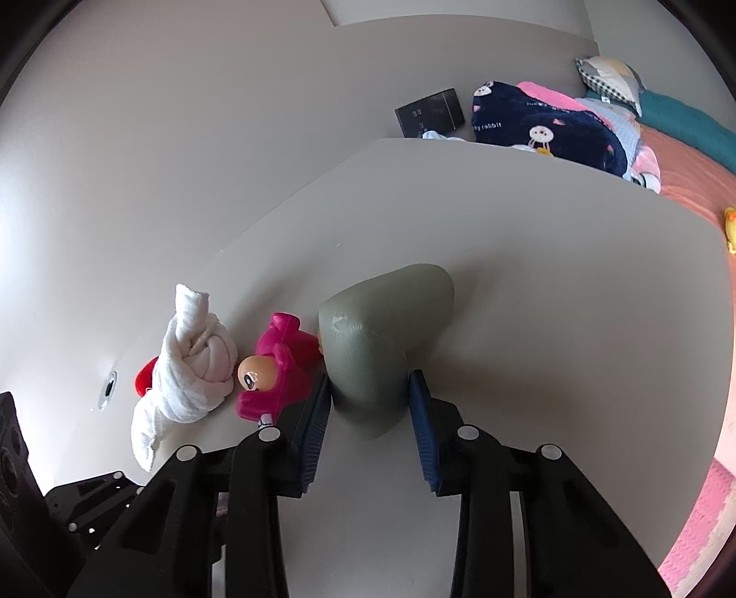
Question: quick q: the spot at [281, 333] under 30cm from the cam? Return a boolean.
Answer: True

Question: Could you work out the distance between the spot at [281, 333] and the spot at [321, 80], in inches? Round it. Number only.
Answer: 15

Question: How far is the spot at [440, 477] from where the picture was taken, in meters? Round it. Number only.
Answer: 0.06

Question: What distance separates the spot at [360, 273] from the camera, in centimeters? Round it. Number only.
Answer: 20

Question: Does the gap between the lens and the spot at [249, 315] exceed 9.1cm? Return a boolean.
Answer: True

